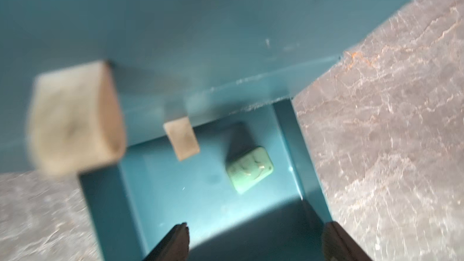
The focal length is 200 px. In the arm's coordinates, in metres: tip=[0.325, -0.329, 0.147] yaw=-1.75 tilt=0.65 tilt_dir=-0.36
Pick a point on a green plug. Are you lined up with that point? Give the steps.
Green plug: pixel (250, 169)
Where the gripper would land, going straight down: (243, 195)
Gap right in the picture ≈ 0.005 m
Gap up in the picture ≈ 0.022 m
Picture right, in the arm's axes = (cos(yaw), sin(yaw)) = (cos(-1.75), sin(-1.75)) = (-0.178, -0.984)
Picture up, in the arm's axes = (-sin(yaw), cos(yaw)) = (0.984, -0.178)
Move = gap right · picture right + gap up · picture up = 0.005 · (-0.178, -0.984) + 0.022 · (0.984, -0.178) = (0.021, -0.009) m
Goal = tip + move = (0.325, -0.329) + (0.021, -0.009) = (0.346, -0.338) m
Distance to move = √(0.021² + (-0.009)²) = 0.023 m
Lined up (within 0.02 m)? 0.023 ≥ 0.02, so no
